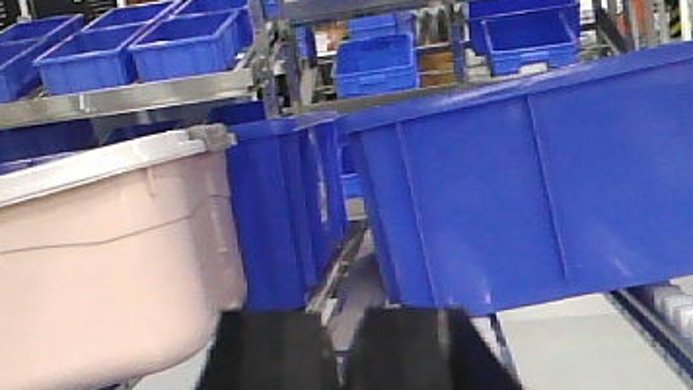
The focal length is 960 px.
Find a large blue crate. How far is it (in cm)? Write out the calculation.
Location: (643, 162)
Edge pixels: (646, 49), (691, 274)
Span in the image = √((691 − 646)² + (274 − 49)²) = 229 px
True span ≈ 16.6 cm
Distance from the camera = focal length × true span ÷ span in the image = 960 × 16.6 ÷ 229 = 69.6 cm
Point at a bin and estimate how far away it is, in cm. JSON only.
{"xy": [0, 270], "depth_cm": 60.0}
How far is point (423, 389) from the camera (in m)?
0.098
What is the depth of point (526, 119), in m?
0.692
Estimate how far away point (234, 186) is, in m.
0.793
